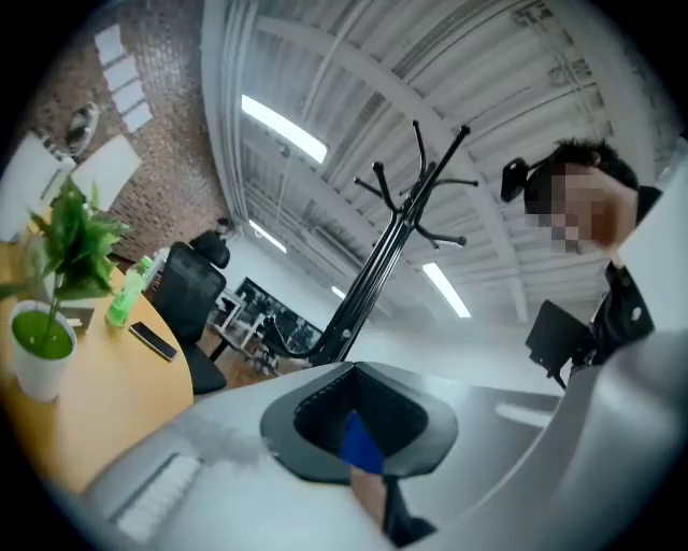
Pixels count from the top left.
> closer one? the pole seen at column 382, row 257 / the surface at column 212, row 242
The pole seen at column 382, row 257.
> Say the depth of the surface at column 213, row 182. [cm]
241.5 cm.
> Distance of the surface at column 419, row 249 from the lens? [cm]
248.7 cm.
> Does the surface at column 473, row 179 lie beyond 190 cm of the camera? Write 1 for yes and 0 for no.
0
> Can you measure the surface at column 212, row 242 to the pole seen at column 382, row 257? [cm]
132.0 cm.
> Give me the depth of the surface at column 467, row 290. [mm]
2601 mm.
